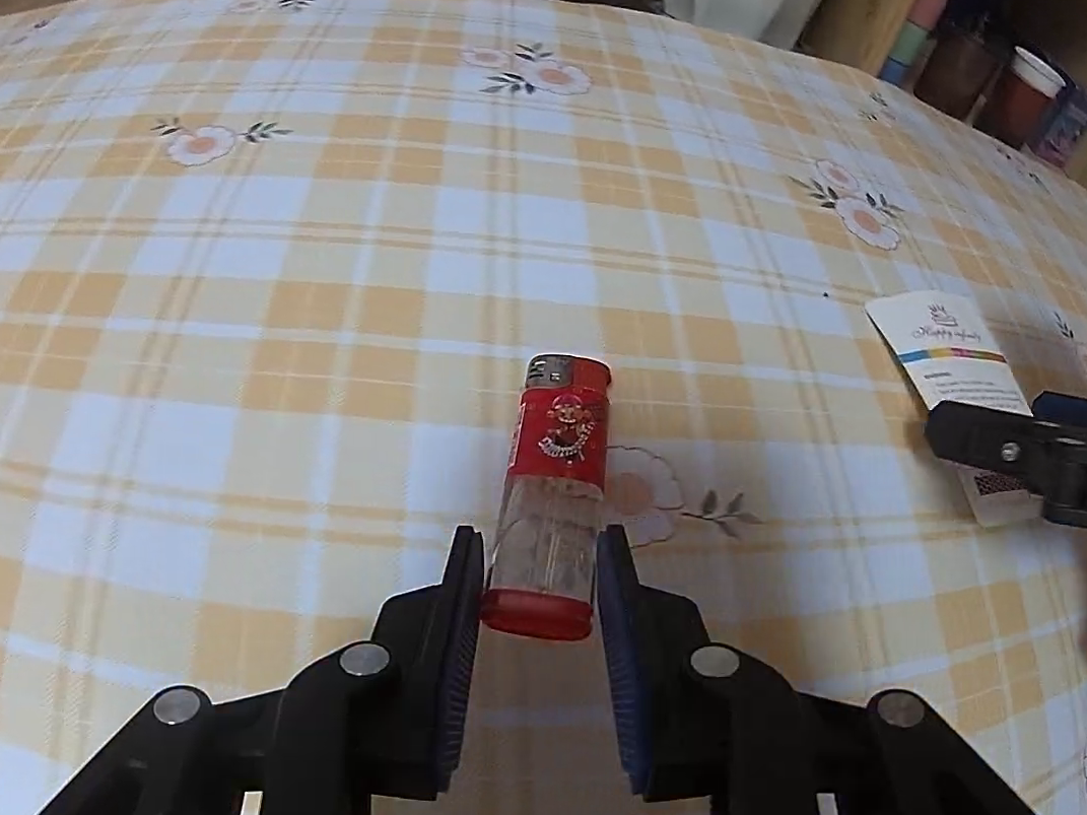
Query: Roughly where is the lighter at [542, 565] relative to the camera, in meters? Use x right, y down, z forward for the axes and give x, y, z.
Result: [0.001, 0.035, 0.114]
